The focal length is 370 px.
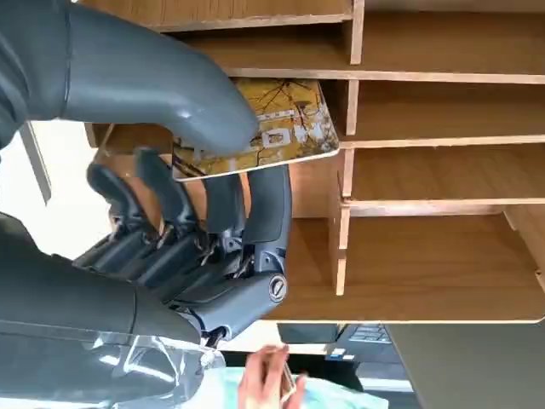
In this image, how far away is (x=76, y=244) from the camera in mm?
376

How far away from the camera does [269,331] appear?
1.822 feet

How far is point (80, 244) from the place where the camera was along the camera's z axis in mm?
378

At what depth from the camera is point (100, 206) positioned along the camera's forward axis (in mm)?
328

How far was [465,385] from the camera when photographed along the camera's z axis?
30.9cm
